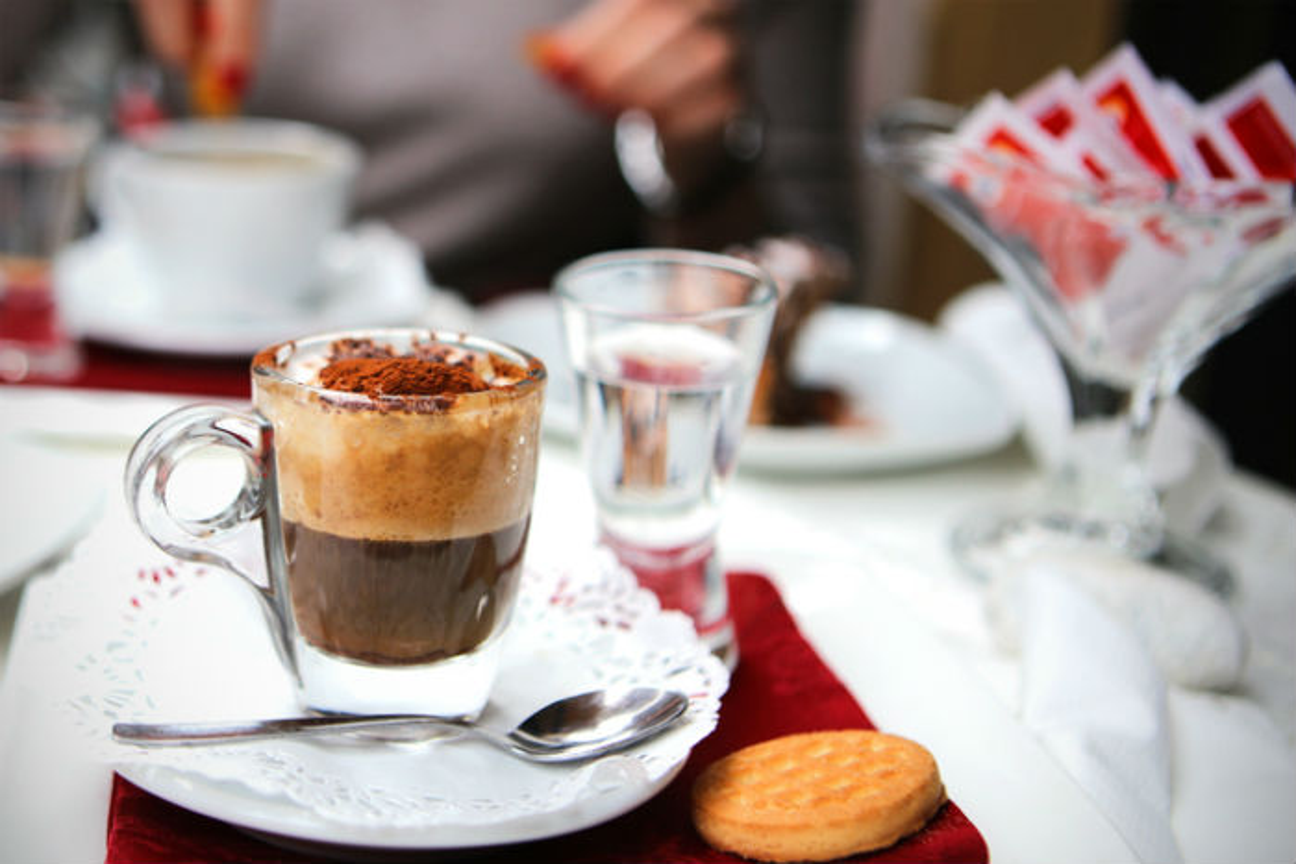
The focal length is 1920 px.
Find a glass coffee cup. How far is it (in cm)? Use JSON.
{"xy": [371, 507], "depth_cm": 38.2}
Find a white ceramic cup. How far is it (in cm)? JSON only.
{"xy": [228, 211], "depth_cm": 67.4}
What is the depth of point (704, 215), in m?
0.975
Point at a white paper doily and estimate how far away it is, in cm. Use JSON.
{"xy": [369, 781], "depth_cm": 37.2}
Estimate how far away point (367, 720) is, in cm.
38.3
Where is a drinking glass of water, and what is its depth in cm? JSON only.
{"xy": [667, 409], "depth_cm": 45.1}
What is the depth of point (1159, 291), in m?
0.515
